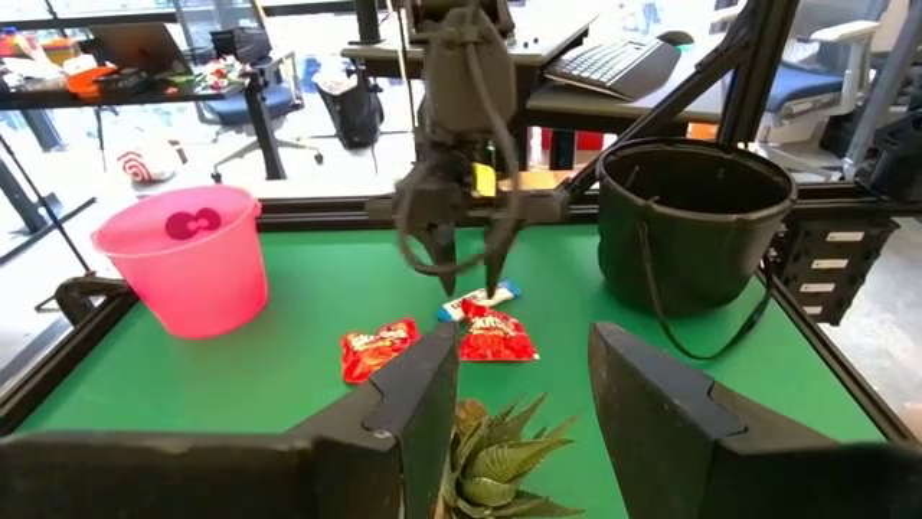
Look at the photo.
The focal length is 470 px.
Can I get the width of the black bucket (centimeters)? ~16.3 centimetres.
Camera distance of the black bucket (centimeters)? ~52.7 centimetres.
